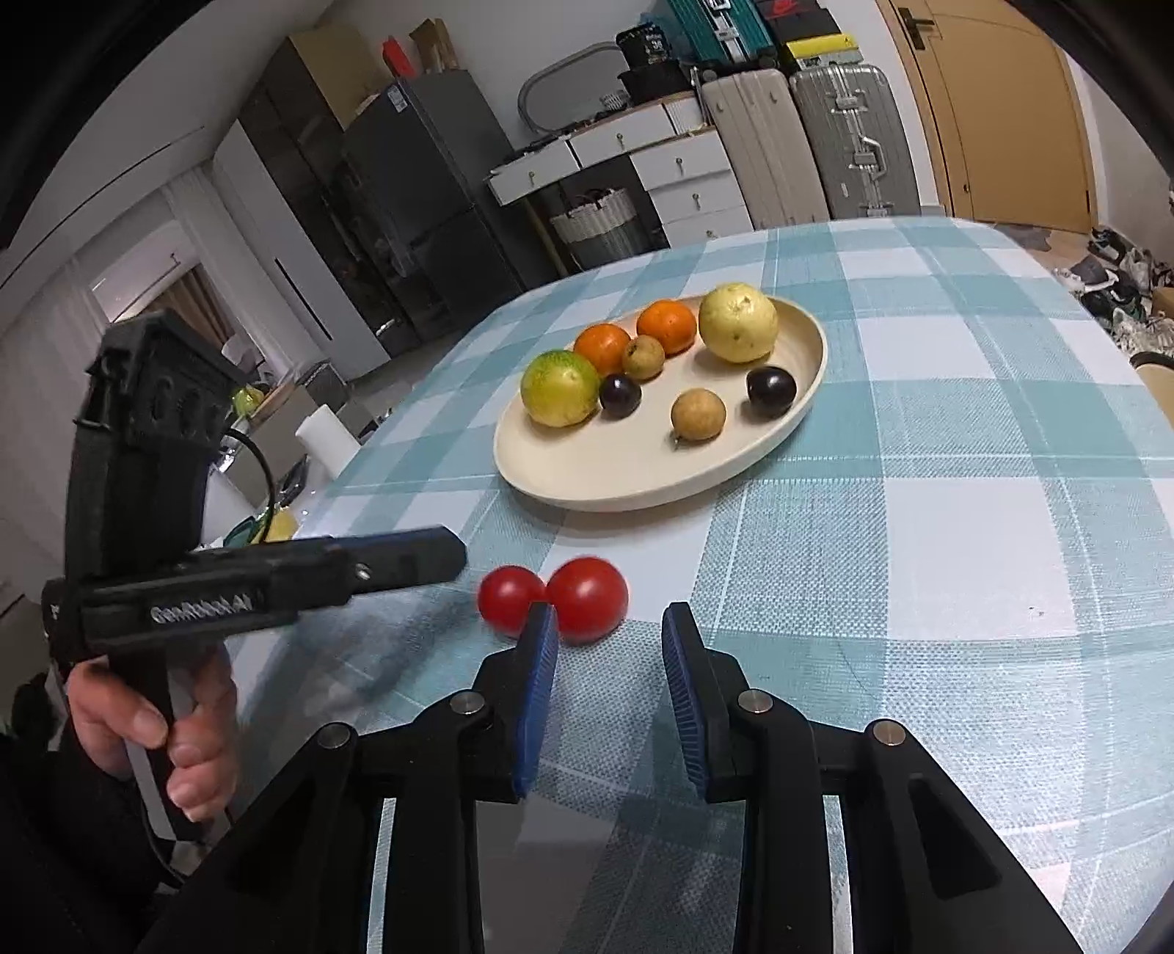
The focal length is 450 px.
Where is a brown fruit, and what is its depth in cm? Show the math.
Position in the image: (698, 412)
Edges: (671, 414), (726, 414)
Size in the image = 726 − 671 = 55 px
Physical size ≈ 2.8 cm
Depth = focal length × physical size / size in the image = 450 × 2.8 / 55 = 22.9 cm
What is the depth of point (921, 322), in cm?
22.7
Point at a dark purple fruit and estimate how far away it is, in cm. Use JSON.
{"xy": [772, 389], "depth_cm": 20.6}
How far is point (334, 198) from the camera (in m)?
2.048
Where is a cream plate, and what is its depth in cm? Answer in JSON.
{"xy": [601, 465], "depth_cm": 24.8}
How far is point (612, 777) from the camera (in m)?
0.136
